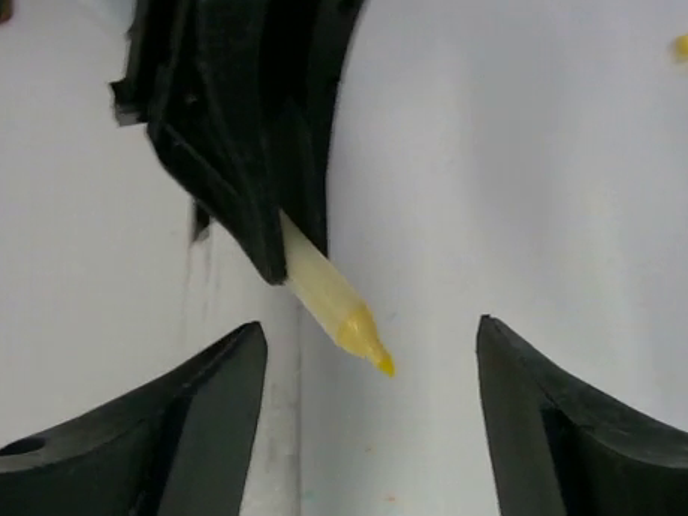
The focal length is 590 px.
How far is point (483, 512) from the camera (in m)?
0.394
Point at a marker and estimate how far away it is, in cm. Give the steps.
Position in the image: (317, 281)
Edge pixels: (311, 315), (348, 284)
Span in pixels = √((348 − 311)² + (315 − 284)²) = 48 px
Actual span ≈ 2.0 cm
Distance = focal length × actual span ÷ span in pixels = 590 × 2.0 ÷ 48 = 24.6 cm
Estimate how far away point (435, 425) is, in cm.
42.2
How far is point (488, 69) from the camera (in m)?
0.503
